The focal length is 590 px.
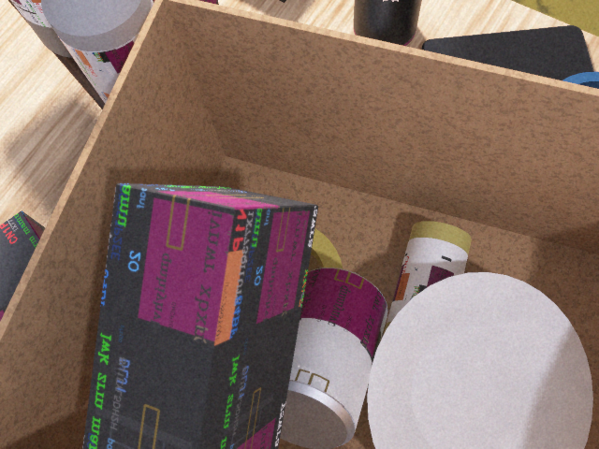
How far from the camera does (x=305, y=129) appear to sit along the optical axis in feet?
1.543

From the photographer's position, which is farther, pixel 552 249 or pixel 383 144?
pixel 552 249

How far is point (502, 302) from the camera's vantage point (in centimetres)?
44.3

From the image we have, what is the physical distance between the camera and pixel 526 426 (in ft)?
1.464

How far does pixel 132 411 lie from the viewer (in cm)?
28.6

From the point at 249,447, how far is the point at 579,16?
163.4 cm

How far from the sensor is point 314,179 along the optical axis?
55.7 centimetres

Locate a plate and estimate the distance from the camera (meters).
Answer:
[480, 370], 0.442 meters

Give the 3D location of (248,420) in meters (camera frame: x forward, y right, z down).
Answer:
(0.318, -0.027, 0.105)

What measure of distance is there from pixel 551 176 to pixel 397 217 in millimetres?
152

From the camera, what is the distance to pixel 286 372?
0.358 metres

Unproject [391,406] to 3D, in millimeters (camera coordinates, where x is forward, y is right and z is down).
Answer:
(415, 65, 127)

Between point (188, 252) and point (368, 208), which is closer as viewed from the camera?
point (188, 252)

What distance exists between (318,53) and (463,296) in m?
0.203

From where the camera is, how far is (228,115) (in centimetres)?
48.9

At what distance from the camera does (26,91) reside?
61.6 centimetres

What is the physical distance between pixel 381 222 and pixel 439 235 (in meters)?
0.072

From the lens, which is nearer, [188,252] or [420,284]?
[188,252]

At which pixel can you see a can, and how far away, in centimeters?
[332,357], 38.1 centimeters
